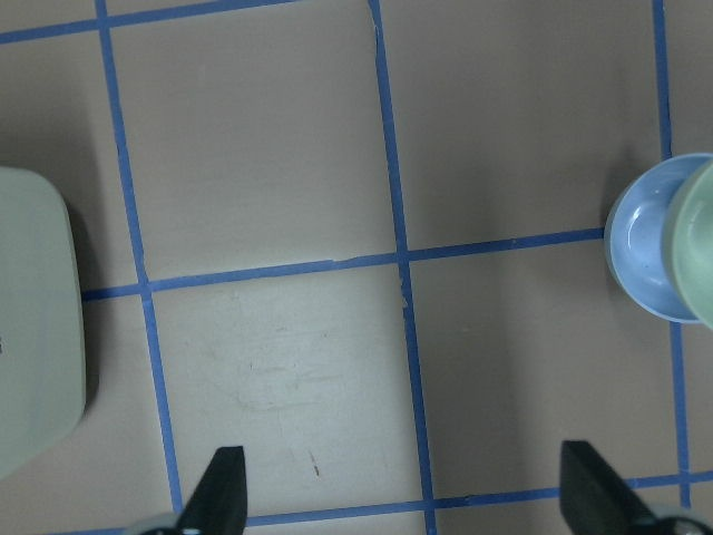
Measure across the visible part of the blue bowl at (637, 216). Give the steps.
Real size ≈ 12.6 cm
Edge pixels: (649, 310), (661, 163)
Apparent size = sqrt((661 - 649)^2 + (310 - 163)^2) = 147 px
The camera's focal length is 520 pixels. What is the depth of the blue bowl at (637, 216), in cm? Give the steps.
Depth = focal length * real size / apparent size = 520 * 12.6 / 147 = 44.6 cm
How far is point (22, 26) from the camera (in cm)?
44.7
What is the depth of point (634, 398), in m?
0.489
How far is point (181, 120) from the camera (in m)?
0.457
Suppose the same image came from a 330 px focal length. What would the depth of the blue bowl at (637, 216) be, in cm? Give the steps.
Depth = focal length * real size / apparent size = 330 * 12.6 / 147 = 28.3 cm
